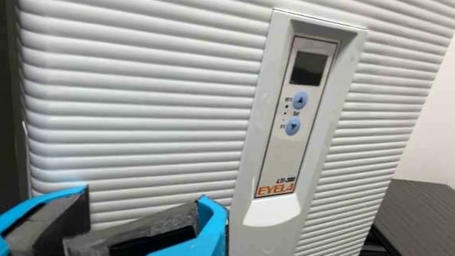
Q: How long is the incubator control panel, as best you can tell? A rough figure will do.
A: close to 113 millimeters
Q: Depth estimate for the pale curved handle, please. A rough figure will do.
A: The camera is 276 millimeters from the pale curved handle.
